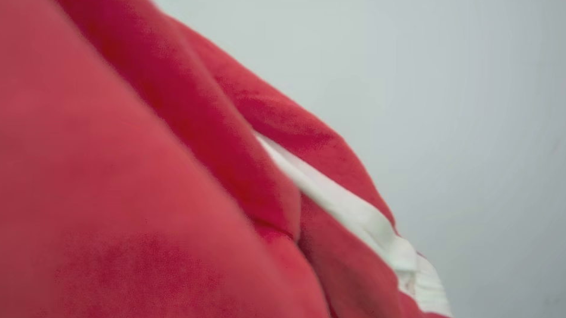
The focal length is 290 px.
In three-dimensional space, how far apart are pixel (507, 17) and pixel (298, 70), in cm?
The distance separating pixel (507, 17) and pixel (298, 70) is roughly 35 cm.
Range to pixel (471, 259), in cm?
Pixel (471, 259) has a depth from the camera of 58 cm.
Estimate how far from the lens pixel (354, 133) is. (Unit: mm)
Seen from the camera, pixel (354, 133) lies at a depth of 616 mm.
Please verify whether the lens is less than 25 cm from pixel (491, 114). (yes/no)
No.
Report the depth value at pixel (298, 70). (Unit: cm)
Pixel (298, 70) appears at a camera distance of 64 cm.
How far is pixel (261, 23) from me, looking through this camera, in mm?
From the viewpoint of this photo, pixel (261, 23) is 649 mm away.
